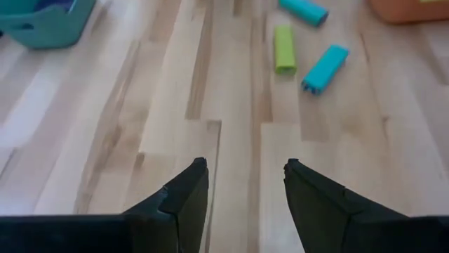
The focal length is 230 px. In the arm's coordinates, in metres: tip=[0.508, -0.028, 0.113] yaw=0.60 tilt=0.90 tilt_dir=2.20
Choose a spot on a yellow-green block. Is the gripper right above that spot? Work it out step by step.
Yellow-green block: at (284, 48)
Going straight down, the gripper lands at: (243, 216)
Gap right in the picture: about 0.061 m
Gap up in the picture: about 0.198 m
Picture right, in the arm's axes = (cos(yaw), sin(yaw)) = (cos(0.60), sin(0.60)) = (0.825, 0.565)
Picture up, in the arm's axes = (-sin(yaw), cos(yaw)) = (-0.565, 0.825)
Move = gap right * picture right + gap up * picture up = 0.061 * (0.825, 0.565) + 0.198 * (-0.565, 0.825) = (-0.062, 0.198) m
Goal = tip + move = (0.508, -0.028) + (-0.062, 0.198) = (0.446, 0.170) m
Distance to move = sqrt((-0.062)^2 + 0.198^2) = 0.207 m
Lined up (within 0.02 m)? 0.207 >= 0.02, so no
